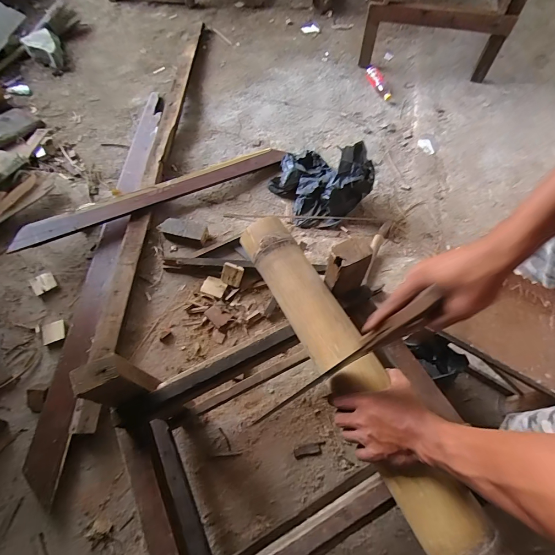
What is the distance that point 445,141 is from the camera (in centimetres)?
129.3

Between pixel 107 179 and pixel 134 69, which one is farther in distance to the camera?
pixel 134 69

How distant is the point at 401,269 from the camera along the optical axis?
96.3 cm

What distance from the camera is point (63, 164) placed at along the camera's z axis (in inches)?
46.23

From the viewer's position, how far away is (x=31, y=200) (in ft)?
3.376

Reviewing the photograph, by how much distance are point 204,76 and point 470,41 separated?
130.1cm

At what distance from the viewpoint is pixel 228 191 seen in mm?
1146

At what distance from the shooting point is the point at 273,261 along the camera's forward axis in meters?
0.563

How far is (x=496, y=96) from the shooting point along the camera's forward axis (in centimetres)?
146.1

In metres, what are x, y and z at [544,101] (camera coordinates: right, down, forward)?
(1.218, -0.806, 1.454)

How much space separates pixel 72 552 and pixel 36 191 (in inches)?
39.55

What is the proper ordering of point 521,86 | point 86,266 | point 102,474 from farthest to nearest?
point 521,86, point 86,266, point 102,474

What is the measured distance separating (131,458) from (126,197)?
79.3cm

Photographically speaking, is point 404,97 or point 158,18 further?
point 158,18

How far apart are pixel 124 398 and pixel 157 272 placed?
54.7cm

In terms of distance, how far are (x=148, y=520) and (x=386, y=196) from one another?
1.113m

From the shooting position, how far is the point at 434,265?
1.090 feet

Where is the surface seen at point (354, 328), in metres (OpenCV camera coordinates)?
(0.123, 0.081, 0.510)

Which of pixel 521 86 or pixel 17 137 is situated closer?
pixel 17 137

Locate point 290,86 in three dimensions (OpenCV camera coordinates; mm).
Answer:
(61, -898, 1495)

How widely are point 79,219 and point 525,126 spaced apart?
1767 millimetres

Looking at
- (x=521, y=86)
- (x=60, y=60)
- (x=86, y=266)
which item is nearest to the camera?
(x=86, y=266)

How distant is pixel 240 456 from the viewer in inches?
28.94
